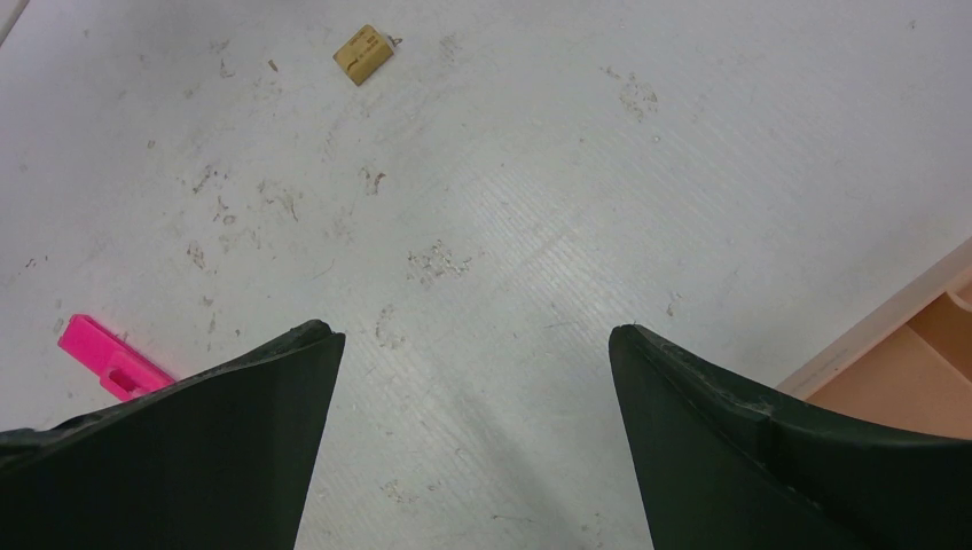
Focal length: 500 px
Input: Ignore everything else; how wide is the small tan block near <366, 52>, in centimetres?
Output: Maybe 3.2 cm.
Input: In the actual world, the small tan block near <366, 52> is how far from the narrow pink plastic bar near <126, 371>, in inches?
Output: It's about 10.0 in.
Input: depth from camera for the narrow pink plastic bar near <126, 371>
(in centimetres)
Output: Estimated at 31.3 cm.
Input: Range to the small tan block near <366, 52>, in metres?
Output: 0.311 m.
